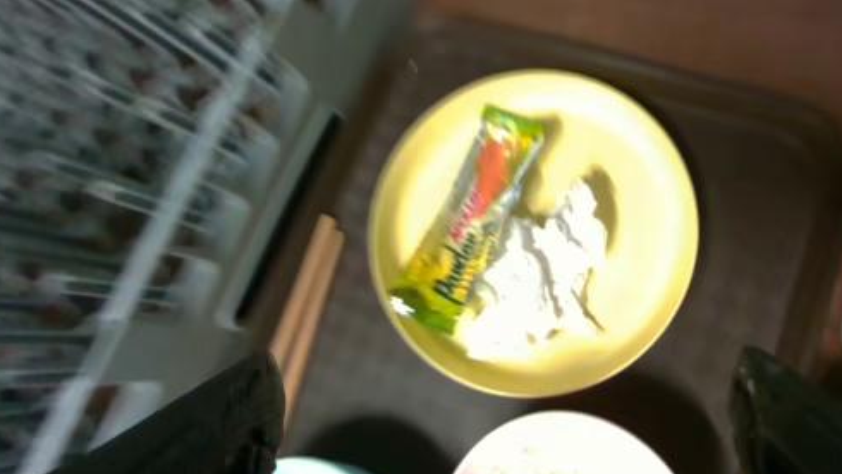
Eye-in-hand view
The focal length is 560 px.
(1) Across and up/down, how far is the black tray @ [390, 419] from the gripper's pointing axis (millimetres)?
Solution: left 62 and down 183
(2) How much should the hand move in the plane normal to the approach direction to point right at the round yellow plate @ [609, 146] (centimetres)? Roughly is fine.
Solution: right 6 and down 4
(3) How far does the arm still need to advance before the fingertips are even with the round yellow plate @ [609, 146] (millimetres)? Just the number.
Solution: 234
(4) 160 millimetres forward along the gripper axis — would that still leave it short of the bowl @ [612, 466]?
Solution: No.
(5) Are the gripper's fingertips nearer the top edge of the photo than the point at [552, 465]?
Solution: Yes.
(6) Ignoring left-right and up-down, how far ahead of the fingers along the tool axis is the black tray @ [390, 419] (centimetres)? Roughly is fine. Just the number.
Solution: 17
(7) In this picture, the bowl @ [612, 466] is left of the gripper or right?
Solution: right
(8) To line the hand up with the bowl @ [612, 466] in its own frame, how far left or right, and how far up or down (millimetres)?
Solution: right 57 and down 165
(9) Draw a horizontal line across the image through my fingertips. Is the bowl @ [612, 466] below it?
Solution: Yes.
